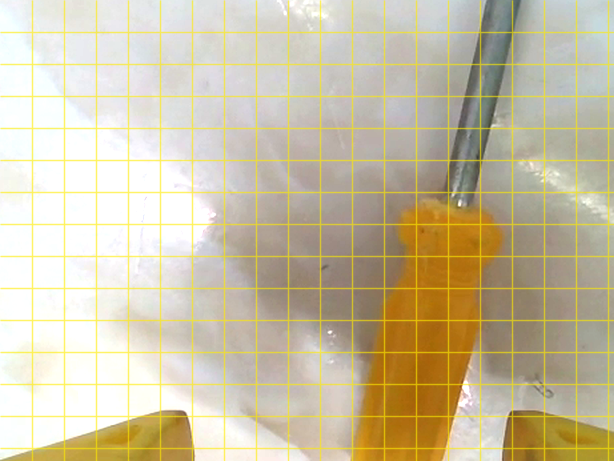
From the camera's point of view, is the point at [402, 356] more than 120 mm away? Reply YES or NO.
NO

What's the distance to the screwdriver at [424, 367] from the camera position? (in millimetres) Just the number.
89

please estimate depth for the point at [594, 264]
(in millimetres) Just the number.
93

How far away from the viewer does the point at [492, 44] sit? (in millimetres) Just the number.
84

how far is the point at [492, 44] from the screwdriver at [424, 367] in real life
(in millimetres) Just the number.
55

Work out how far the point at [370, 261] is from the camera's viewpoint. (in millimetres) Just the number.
101

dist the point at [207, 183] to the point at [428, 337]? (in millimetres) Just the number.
50

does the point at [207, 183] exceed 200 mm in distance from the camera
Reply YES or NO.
NO

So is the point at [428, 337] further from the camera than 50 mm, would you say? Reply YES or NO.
YES

